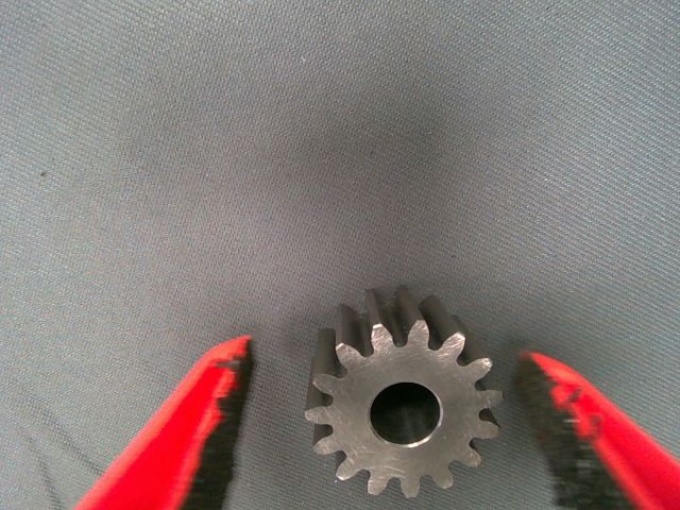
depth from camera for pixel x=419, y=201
10.1cm

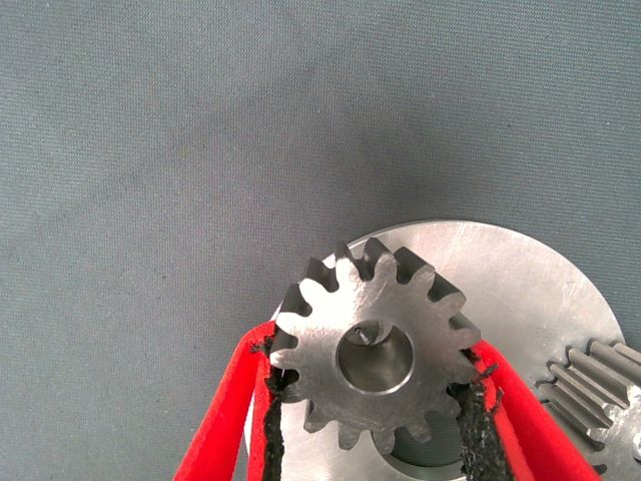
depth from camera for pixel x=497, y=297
12.8cm

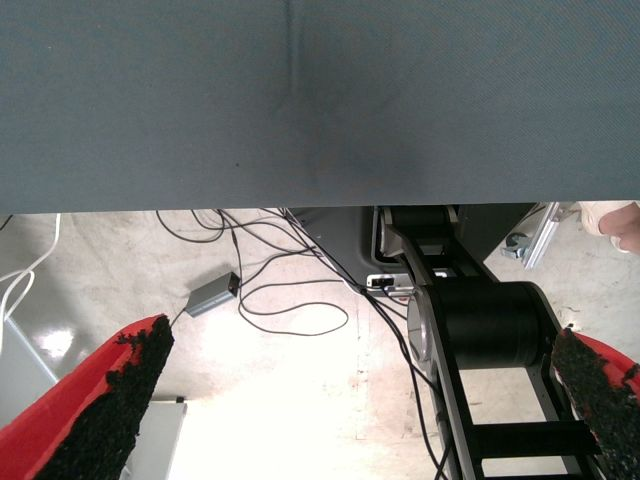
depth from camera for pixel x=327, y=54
18.9cm

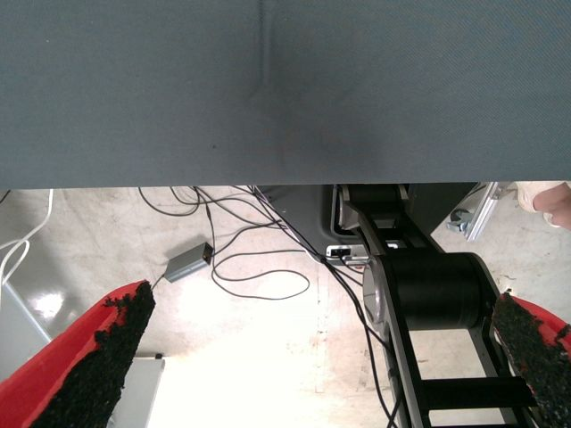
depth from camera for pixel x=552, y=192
109.5cm

